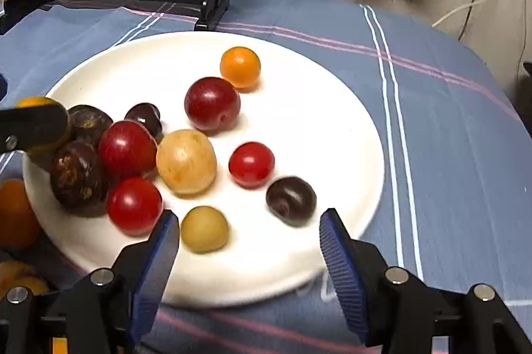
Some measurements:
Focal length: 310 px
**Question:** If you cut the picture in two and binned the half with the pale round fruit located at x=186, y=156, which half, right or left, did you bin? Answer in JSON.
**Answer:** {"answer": "left"}

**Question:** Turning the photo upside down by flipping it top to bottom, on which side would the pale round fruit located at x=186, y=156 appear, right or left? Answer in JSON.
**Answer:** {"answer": "left"}

